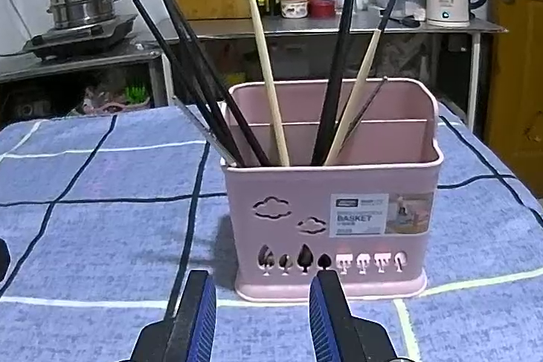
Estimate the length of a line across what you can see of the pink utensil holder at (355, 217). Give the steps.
Real size ~ 13.6 cm
Edge pixels: (227, 193), (435, 186)
Apparent size = sqrt((435 - 227)**2 + (193 - 186)**2) = 208 px
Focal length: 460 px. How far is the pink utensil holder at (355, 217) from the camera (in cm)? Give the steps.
Depth = focal length * real size / apparent size = 460 * 13.6 / 208 = 30.1 cm
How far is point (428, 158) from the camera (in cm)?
30.6
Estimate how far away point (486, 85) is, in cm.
150.7
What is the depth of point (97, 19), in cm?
143.0
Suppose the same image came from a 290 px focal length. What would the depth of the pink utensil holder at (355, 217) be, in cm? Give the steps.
Depth = focal length * real size / apparent size = 290 * 13.6 / 208 = 19.0 cm
